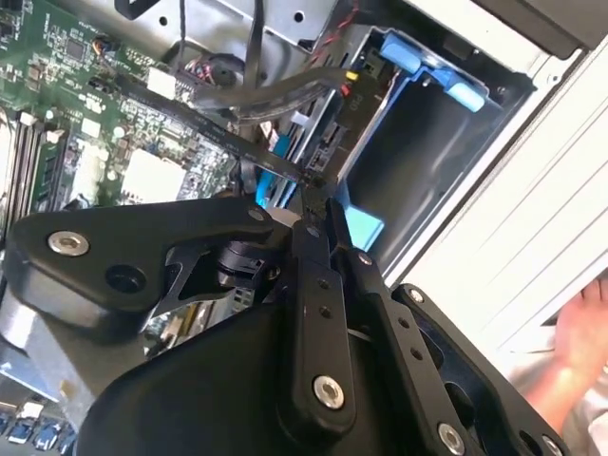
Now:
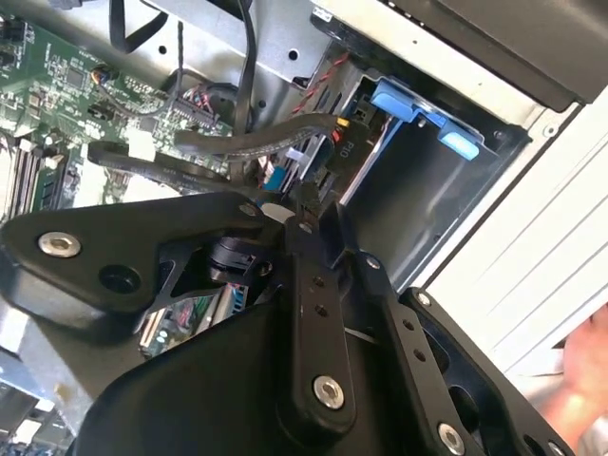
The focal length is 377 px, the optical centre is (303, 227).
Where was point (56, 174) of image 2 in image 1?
[57, 148]
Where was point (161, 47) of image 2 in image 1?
[162, 19]
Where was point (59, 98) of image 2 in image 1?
[59, 70]
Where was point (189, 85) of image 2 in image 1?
[190, 57]
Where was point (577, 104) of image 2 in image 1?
[580, 51]
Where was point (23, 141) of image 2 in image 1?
[23, 114]
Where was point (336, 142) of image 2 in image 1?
[345, 95]
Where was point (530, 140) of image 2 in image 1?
[534, 89]
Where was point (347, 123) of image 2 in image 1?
[356, 77]
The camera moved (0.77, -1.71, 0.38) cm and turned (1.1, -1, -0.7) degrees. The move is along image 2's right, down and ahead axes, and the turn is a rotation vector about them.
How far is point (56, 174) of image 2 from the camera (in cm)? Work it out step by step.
Match in image 1: (57, 148)
Lens distortion: small
Without the rotation = (57, 148) rotated by (-1.1, 1, 0.7) degrees = (68, 153)
Shift in y = 153 - 174 = -21 px
Pixels from centre = 153 - 227 = -74 px
Depth = (focal length × move down - pixels from centre × move ahead) / shift = (377 × (-1.71) - (-74) × 0.38) / (-21) = (-644.67 - (-28.12)) / (-21) = -616.55 / (-21) = 29.4 cm
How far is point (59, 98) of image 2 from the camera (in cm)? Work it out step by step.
Match in image 1: (59, 70)
Lens distortion: small
Without the rotation = (59, 70) rotated by (-1.1, 1, 0.7) degrees = (72, 77)
Shift in y = 77 - 98 = -21 px
Pixels from centre = 77 - 227 = -150 px
Depth = (focal length × move down - pixels from centre × move ahead) / shift = (377 × (-1.71) - (-150) × 0.38) / (-21) = (-644.67 - (-57)) / (-21) = -587.67 / (-21) = 28.0 cm
